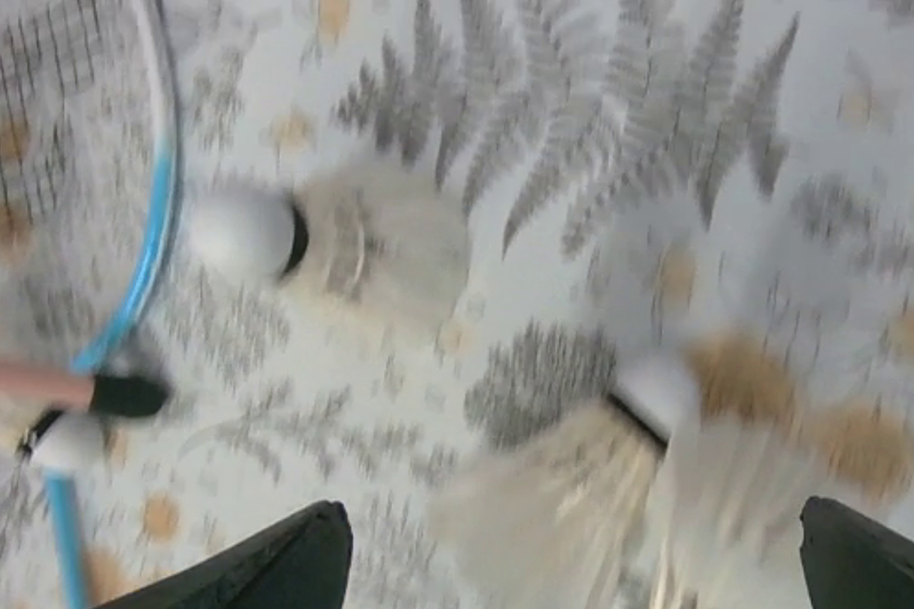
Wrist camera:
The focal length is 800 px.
Compared with the jaws, the shuttlecock near (361, 243) is off to the left.
Ignoring sideways offset, the shuttlecock near (361, 243) is ahead of the fingertips along the approach axis by 11cm.
